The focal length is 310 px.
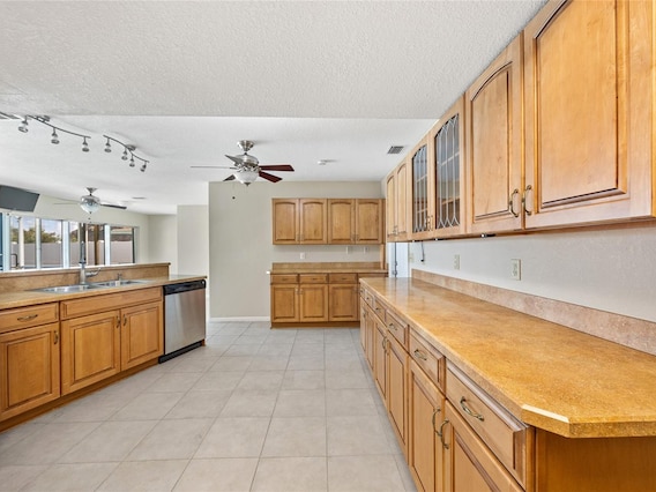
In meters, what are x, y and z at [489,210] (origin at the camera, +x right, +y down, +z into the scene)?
(0.80, -0.18, 1.55)

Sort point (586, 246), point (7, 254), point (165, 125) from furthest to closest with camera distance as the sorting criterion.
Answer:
point (7, 254) → point (165, 125) → point (586, 246)

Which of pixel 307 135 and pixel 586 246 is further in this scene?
pixel 307 135

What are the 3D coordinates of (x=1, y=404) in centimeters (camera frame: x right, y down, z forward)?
(-230, 112, 223)

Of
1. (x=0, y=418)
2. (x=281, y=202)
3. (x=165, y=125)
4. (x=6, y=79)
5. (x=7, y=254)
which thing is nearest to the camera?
(x=6, y=79)

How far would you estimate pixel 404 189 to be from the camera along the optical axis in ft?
10.6

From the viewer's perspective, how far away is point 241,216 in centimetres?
567

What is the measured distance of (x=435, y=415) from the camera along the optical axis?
1.29 meters

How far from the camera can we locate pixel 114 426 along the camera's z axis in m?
2.37

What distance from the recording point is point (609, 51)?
0.88 metres

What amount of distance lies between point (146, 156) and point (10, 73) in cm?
262

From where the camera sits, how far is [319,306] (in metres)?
5.12

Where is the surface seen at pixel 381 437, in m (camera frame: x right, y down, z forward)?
(0.38, 1.33, 2.17)

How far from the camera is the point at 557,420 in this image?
0.70 m

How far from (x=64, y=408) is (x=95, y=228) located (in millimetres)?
8248

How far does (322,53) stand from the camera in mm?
1505

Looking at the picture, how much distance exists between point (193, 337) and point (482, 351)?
3.86 meters

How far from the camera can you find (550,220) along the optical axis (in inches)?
44.5

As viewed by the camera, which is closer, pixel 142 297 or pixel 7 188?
pixel 142 297

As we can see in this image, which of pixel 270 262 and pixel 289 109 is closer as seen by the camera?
pixel 289 109

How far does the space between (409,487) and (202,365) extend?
2.63 m

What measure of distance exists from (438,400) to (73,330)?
2994 mm

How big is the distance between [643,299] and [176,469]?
2482 millimetres
